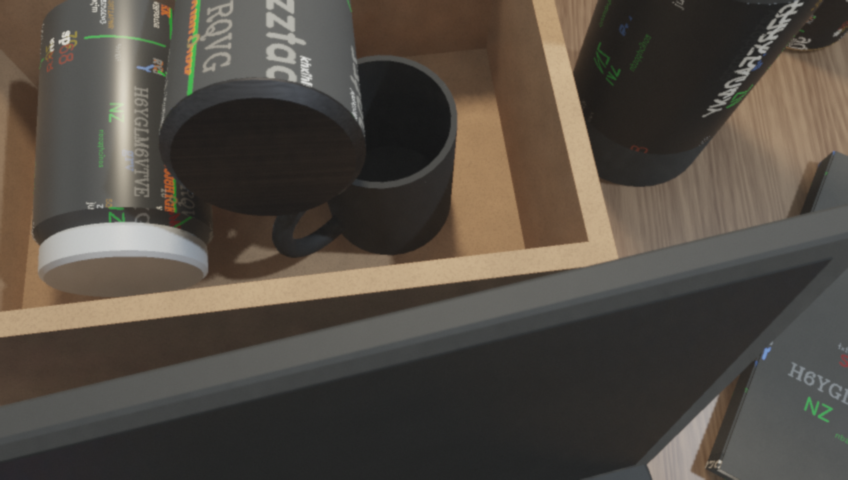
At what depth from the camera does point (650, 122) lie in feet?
1.061

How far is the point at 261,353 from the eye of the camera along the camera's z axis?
0.426 feet

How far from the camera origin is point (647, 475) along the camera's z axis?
31.6 centimetres

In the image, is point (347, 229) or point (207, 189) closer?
point (207, 189)

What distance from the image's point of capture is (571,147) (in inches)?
10.22

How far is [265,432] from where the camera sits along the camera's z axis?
15.1cm

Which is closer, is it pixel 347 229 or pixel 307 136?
pixel 307 136

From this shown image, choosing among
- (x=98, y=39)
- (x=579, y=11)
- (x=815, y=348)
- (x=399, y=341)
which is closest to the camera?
(x=399, y=341)

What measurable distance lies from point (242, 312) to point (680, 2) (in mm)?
207

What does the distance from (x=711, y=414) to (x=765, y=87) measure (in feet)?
0.697

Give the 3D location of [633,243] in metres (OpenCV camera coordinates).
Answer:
(0.121, 0.002, 0.373)

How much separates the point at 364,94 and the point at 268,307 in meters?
0.141

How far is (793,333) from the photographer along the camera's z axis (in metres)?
0.338

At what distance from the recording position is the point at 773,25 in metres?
0.254

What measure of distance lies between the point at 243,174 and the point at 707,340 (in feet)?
0.545

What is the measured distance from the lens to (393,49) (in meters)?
0.409

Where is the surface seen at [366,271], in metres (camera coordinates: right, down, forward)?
(-0.021, 0.012, 0.241)
